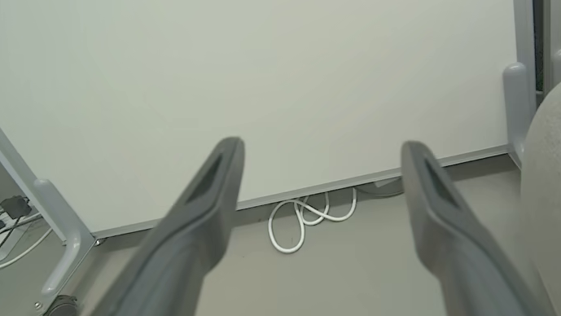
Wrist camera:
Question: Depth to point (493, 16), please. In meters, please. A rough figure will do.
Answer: Point (493, 16) has a depth from the camera of 0.58 m.

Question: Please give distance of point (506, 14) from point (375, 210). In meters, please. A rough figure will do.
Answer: The distance of point (506, 14) from point (375, 210) is about 0.44 m.

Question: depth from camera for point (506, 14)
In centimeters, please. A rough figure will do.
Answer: In this image, the depth of point (506, 14) is roughly 57 cm.

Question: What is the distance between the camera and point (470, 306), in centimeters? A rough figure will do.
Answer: In camera coordinates, point (470, 306) has a depth of 6 cm.

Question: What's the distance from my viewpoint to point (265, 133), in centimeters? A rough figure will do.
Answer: The distance from the camera to point (265, 133) is 75 cm.

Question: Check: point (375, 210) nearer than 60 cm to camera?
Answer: No

